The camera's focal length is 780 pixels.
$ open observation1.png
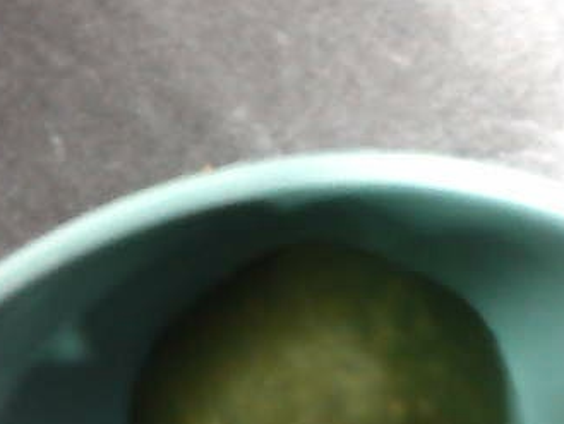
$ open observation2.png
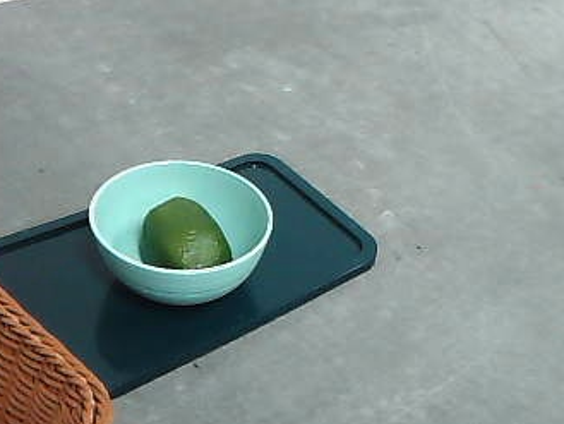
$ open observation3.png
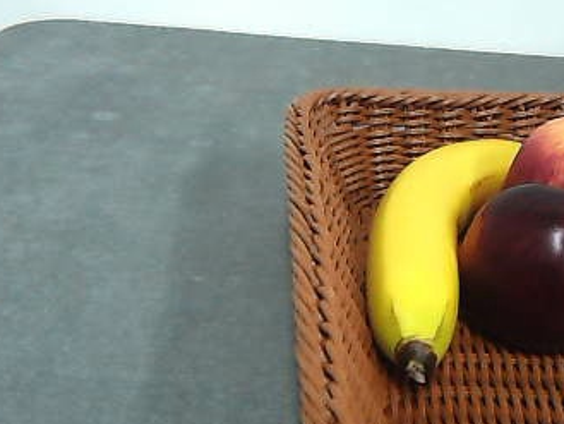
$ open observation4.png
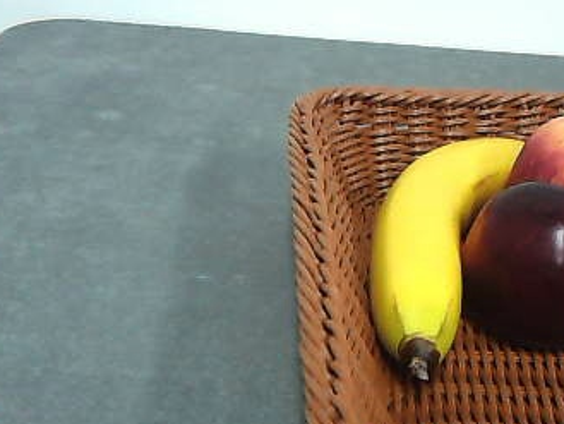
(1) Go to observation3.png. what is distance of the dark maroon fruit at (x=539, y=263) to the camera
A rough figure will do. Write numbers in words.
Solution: two hundred ninety-four millimetres
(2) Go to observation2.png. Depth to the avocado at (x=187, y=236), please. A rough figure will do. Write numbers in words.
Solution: five hundred forty-two millimetres
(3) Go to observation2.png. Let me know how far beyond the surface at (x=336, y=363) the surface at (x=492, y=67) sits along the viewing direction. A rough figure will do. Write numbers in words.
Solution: three hundred sixty-nine millimetres
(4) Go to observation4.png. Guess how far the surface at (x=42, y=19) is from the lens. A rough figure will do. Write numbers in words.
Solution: seven hundred thirty-eight millimetres
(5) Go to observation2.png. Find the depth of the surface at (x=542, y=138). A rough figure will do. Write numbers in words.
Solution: seven hundred eighty-two millimetres
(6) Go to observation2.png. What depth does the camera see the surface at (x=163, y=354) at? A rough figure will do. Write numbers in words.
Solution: five hundred thirteen millimetres
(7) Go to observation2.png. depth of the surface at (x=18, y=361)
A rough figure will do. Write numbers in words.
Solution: four hundred thirty-eight millimetres
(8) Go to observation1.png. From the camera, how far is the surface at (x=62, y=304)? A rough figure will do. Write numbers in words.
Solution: one hundred three millimetres
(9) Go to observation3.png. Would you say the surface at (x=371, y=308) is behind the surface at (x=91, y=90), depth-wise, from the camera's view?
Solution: no
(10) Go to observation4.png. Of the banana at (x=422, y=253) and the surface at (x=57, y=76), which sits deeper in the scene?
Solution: the surface at (x=57, y=76)
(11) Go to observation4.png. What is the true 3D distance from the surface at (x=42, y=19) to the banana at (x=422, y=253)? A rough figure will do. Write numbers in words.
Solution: five hundred thirty-eight millimetres
